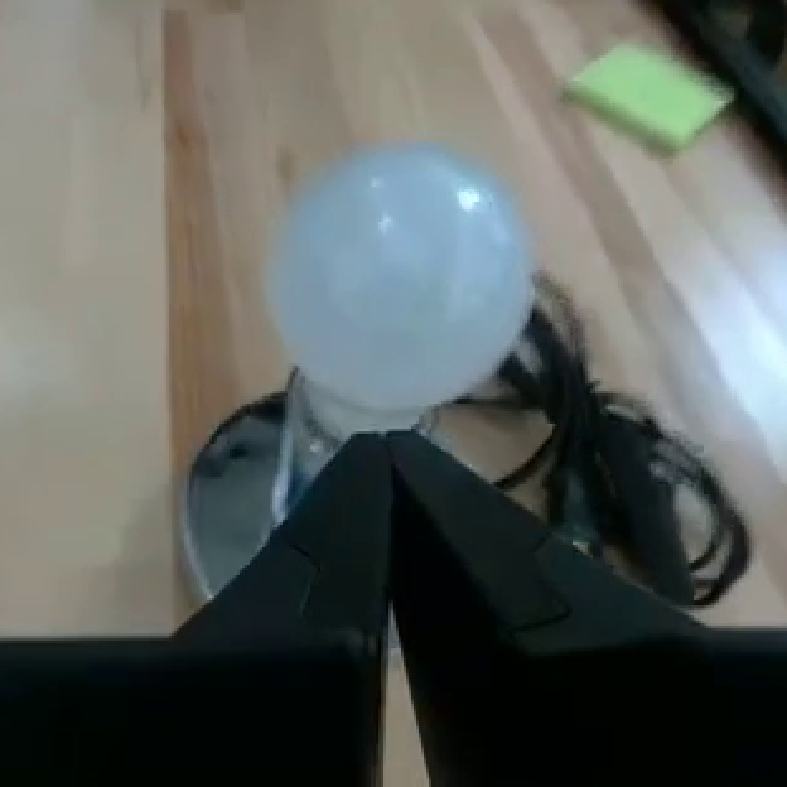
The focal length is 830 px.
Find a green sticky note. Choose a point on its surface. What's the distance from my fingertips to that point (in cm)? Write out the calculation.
Where the fingertips would meet: pixel (409, 473), depth ≈ 10.9 cm
Green sticky note: pixel (636, 84), depth ≈ 47.7 cm
Ahead = object depth - fingertip depth = 47.7 - 10.9 = 36.8 cm
Right of the fingertips ≈ 16.8 cm
Down from the fingertips ≈ -16.2 cm
Distance = sqrt(ahead^2 + right^2 + down^2) = sqrt(36.8^2 + 16.8^2 + (-16.2)^2) = 43.6 cm
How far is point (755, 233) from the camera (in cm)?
40.8
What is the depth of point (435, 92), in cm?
45.3
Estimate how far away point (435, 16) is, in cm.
50.8
